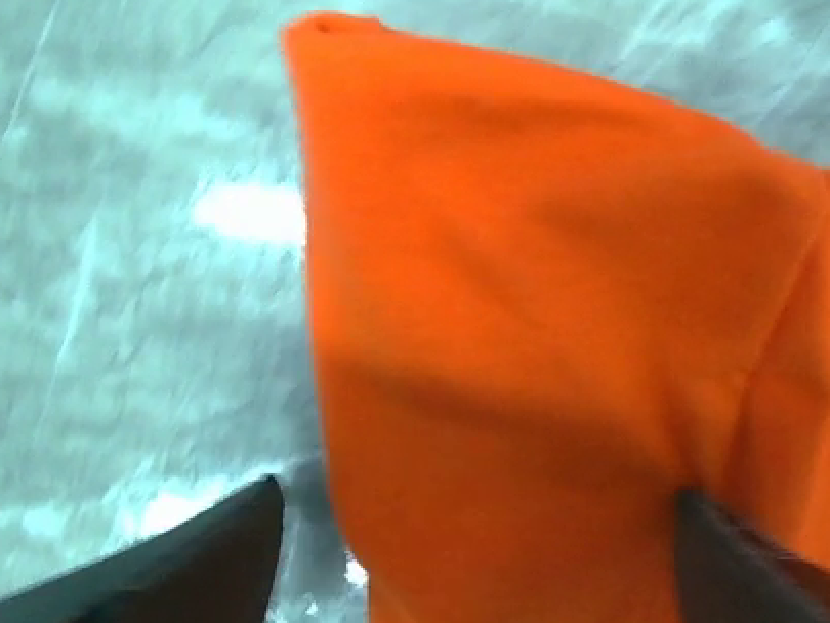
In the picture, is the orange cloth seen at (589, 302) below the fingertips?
no
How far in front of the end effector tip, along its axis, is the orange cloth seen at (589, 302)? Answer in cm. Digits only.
2.7
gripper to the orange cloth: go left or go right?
right
